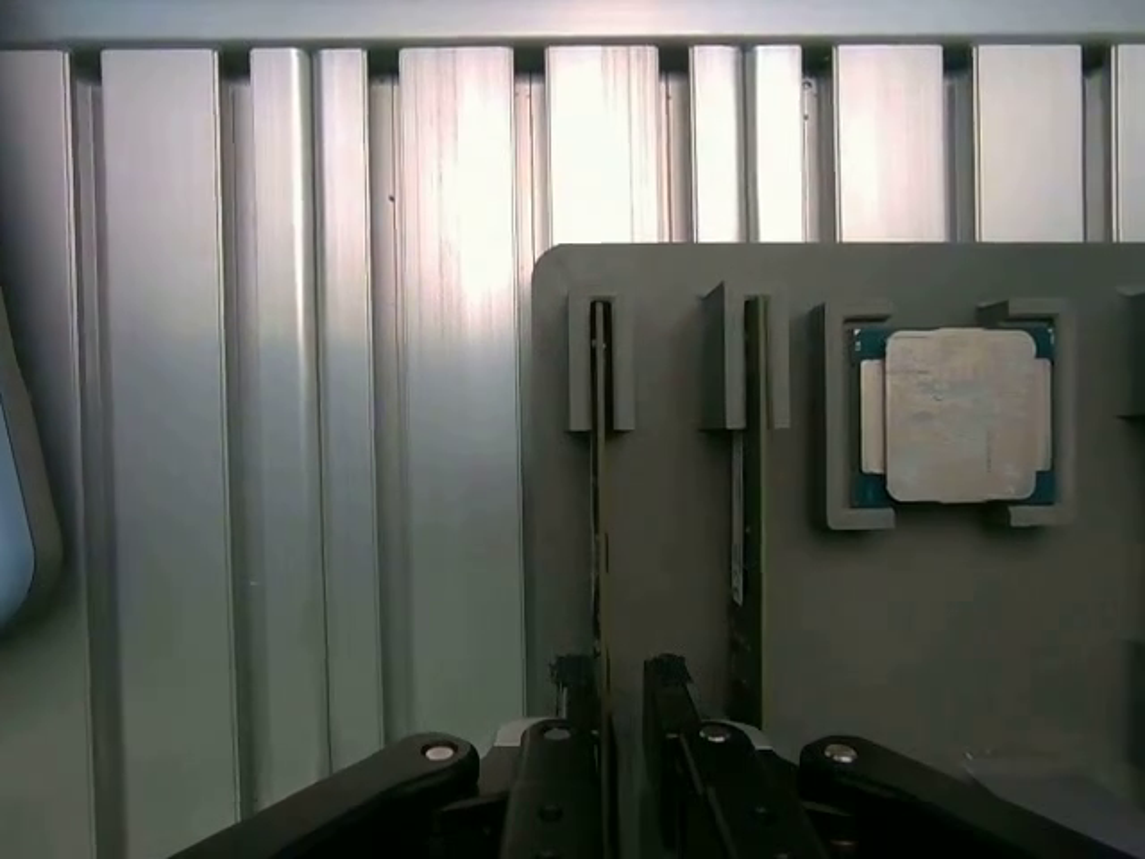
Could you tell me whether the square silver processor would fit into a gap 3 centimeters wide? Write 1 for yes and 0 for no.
0

